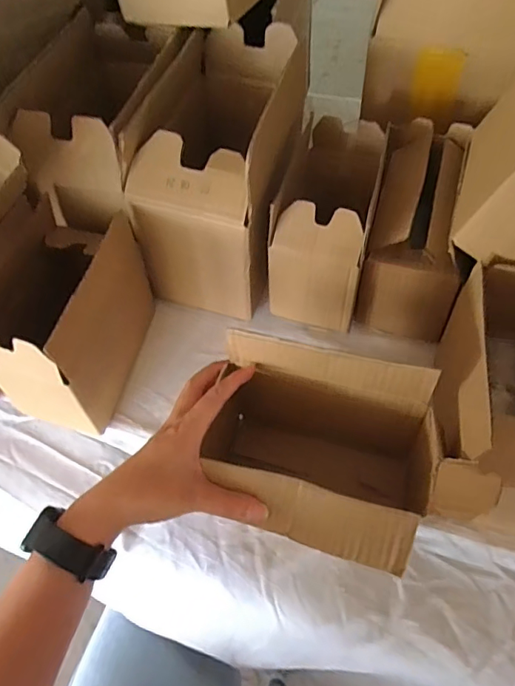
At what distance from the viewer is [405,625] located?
1.373 ft

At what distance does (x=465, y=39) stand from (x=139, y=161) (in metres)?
0.382

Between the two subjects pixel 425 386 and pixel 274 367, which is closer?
pixel 425 386

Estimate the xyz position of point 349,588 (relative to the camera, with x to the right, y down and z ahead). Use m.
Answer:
(0.082, 0.217, 0.433)

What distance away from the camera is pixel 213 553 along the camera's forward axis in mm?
458

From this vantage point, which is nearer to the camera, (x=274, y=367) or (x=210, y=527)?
(x=274, y=367)

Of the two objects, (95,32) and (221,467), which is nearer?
(221,467)

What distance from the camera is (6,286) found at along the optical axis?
0.471 meters

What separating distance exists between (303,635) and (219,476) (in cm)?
17.9

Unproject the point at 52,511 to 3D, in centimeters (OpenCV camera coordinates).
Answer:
(-14.9, 12.3, 35.7)

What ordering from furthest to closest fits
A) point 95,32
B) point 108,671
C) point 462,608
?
point 95,32, point 108,671, point 462,608

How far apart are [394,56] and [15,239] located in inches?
18.10

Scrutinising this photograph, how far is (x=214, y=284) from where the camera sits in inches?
21.79

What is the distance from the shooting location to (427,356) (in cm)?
55.5

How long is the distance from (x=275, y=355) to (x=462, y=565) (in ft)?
0.841

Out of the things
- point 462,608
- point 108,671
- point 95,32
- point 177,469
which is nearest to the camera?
point 177,469

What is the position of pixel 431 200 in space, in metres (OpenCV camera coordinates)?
(0.176, -0.143, 0.492)

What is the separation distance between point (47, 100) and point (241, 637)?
0.603 metres

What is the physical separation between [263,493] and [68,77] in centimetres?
51.1

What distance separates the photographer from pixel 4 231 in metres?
0.451

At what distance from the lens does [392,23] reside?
53.9 cm

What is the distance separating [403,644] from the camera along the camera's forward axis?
0.416 metres

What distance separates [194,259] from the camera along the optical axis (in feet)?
1.741
